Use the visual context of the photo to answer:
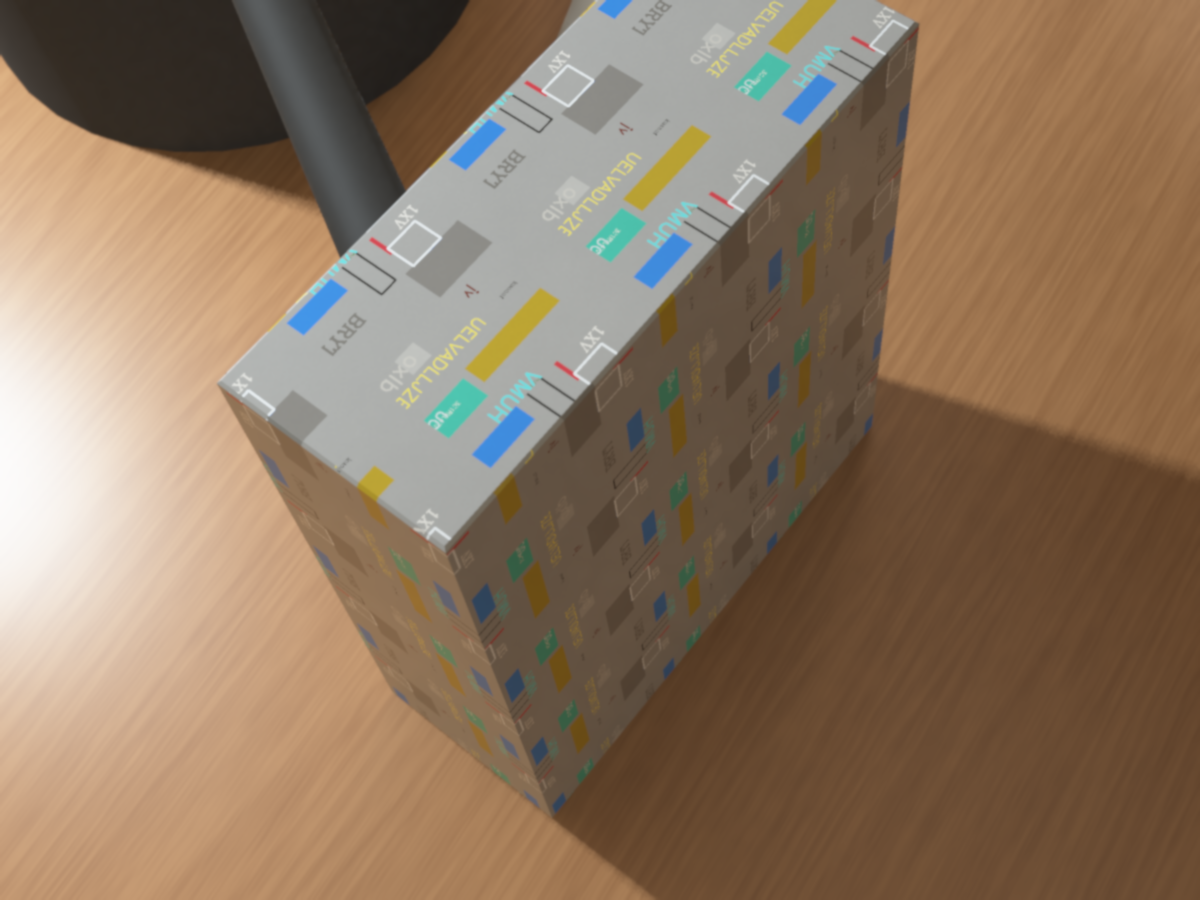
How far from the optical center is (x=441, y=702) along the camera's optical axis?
0.468 m

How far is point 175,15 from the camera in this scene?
550mm

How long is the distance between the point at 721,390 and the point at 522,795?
0.155m

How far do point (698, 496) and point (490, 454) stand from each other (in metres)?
0.112

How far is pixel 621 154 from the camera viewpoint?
36.6 centimetres

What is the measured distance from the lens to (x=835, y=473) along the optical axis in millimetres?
536

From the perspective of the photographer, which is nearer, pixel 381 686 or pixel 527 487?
pixel 527 487

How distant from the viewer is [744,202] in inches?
14.09

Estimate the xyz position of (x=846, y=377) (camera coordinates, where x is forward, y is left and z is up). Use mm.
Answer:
(487, -69, 20)

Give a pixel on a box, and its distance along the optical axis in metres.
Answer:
(595,363), 0.343 metres

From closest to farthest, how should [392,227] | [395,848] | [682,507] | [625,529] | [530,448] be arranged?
[530,448]
[392,227]
[625,529]
[682,507]
[395,848]

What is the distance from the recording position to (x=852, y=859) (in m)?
0.482

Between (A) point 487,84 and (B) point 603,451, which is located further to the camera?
(A) point 487,84

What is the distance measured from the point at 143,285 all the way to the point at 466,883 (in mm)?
237

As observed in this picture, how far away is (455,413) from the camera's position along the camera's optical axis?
34.1 cm

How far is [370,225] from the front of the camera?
0.418m

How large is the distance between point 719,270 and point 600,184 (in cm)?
3.1

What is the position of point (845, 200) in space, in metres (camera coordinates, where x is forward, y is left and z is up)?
(0.402, -0.057, 0.058)
